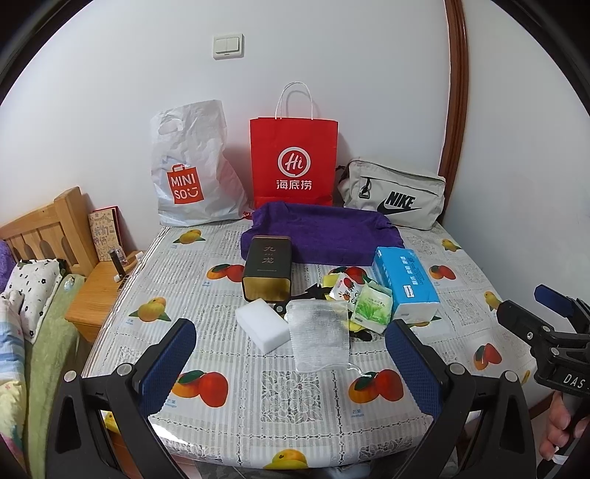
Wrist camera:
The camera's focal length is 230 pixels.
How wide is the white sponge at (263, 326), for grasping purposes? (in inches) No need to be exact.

The estimated width of the white sponge at (263, 326) is 2 in.

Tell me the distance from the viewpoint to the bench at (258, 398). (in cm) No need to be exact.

The range from the camera to the bench at (258, 398) is 25 cm.

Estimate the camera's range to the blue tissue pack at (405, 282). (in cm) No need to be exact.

The estimated depth of the blue tissue pack at (405, 282) from the camera is 35 cm.

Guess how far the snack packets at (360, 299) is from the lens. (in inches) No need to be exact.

The estimated depth of the snack packets at (360, 299) from the camera is 13 in.

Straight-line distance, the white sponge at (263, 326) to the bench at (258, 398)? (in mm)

The distance of the white sponge at (263, 326) from the bench at (258, 398) is about 104 mm.

